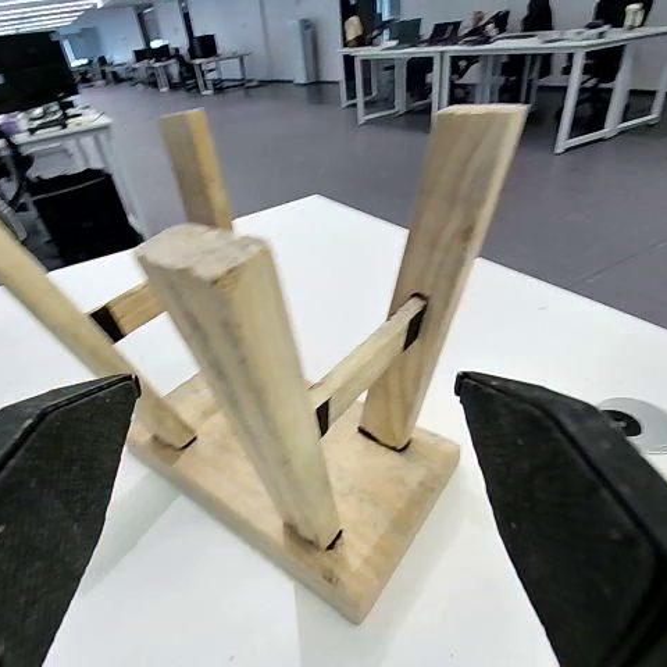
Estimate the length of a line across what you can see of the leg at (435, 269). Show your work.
Actual size ≈ 3.2 cm
Endpoints: (403, 259), (466, 280)
Apparent size = √((466 - 403)² + (280 - 259)²) = 66 px
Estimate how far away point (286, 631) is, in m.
0.234
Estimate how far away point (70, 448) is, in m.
0.074
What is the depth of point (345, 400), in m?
0.184
